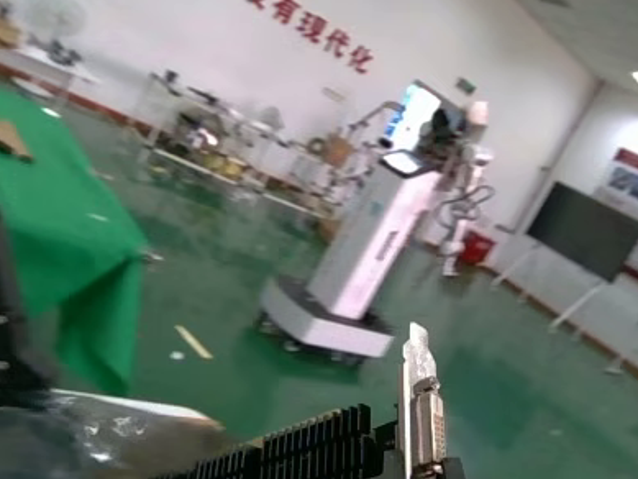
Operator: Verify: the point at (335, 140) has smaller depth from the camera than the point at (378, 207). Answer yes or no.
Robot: no
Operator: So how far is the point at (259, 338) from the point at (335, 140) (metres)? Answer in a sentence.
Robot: The point at (335, 140) lies at a distance from the point at (259, 338) of about 3.23 metres.
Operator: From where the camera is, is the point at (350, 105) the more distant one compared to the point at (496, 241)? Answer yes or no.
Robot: no
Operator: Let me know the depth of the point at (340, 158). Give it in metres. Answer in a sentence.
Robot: The point at (340, 158) has a depth from the camera of 6.13 metres.
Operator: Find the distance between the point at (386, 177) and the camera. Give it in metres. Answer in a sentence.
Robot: The picture puts the point at (386, 177) at a depth of 3.26 metres.
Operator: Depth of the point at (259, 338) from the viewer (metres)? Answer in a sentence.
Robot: The depth of the point at (259, 338) is 3.34 metres.
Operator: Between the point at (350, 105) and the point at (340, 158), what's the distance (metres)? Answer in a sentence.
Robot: The actual distance between the point at (350, 105) and the point at (340, 158) is close to 1.20 metres.
